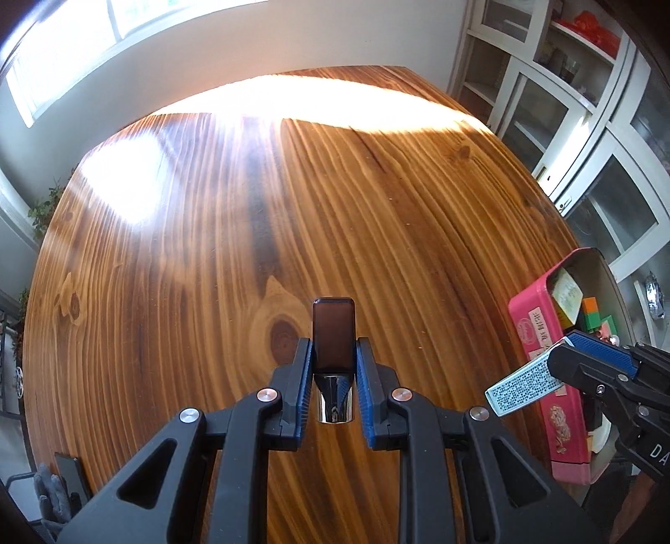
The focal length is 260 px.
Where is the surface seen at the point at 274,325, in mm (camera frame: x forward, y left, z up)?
(218, 50, -40)

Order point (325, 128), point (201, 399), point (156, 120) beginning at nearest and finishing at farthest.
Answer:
point (201, 399) < point (325, 128) < point (156, 120)

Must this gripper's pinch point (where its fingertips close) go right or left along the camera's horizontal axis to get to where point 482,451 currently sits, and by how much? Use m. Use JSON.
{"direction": "right", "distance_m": 0.041}

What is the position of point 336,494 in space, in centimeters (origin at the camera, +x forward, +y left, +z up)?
(15.4, -0.5, -17.4)

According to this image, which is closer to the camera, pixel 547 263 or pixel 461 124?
pixel 547 263

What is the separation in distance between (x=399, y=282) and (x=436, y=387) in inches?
4.04

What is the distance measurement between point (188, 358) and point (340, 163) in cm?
28.5

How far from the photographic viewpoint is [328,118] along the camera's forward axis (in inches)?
14.30

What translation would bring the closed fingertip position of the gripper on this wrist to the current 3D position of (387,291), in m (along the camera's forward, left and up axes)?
(0.101, -0.052, 0.024)

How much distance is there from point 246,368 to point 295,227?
14.9cm

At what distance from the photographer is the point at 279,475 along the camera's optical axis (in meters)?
0.161

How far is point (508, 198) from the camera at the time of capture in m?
0.292

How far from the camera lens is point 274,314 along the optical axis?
8.75 inches

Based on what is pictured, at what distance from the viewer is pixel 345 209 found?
27.4cm

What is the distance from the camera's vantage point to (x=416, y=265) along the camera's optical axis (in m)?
0.243

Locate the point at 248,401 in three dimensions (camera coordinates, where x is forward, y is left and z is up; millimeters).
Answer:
(74, 27, -39)

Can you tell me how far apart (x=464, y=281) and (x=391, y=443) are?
0.212 m

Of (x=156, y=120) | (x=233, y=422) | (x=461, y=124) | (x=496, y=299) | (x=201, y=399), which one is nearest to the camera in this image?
(x=233, y=422)

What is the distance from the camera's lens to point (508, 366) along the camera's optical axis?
19.6cm

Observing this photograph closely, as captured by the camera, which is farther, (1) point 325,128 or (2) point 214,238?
(1) point 325,128

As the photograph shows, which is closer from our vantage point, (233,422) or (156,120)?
(233,422)

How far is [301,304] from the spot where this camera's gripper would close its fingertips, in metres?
0.100

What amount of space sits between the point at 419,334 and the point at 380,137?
289 millimetres

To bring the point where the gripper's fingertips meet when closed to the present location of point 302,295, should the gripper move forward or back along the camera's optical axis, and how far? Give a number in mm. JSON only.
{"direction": "forward", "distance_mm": 100}

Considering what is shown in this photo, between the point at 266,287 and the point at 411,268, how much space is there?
0.140m

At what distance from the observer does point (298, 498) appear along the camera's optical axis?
0.498ft

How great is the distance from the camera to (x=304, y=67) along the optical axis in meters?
0.848
